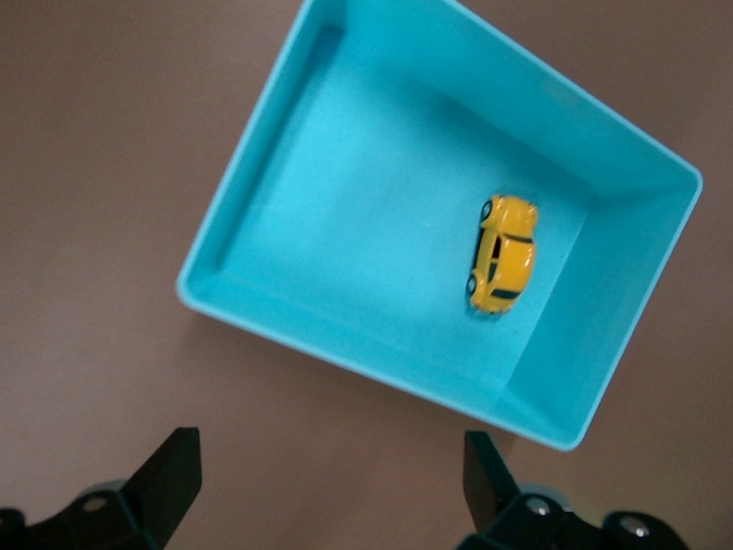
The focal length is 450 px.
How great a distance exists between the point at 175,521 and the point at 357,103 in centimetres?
33.0

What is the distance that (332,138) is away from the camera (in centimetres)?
37.4

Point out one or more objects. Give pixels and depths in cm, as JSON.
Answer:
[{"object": "car", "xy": [503, 255], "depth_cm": 38.6}]

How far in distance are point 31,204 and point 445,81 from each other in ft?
1.09

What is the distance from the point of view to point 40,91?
1.048ft

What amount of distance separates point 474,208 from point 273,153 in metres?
0.19

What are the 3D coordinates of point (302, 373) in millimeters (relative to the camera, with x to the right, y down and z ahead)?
(-56, 86, 393)

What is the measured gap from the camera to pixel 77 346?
0.35 meters

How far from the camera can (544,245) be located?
436 millimetres

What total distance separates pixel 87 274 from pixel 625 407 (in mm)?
537

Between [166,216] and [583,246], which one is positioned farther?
[583,246]

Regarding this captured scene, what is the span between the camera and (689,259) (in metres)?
0.48

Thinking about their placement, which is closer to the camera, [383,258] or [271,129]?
[271,129]

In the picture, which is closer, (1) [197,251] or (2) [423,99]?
(1) [197,251]

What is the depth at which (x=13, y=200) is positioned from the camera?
0.32 m

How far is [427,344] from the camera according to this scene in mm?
419

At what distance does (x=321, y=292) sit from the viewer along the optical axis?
0.39 meters

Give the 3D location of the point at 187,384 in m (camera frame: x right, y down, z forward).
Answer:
(-0.149, 0.091, 0.371)
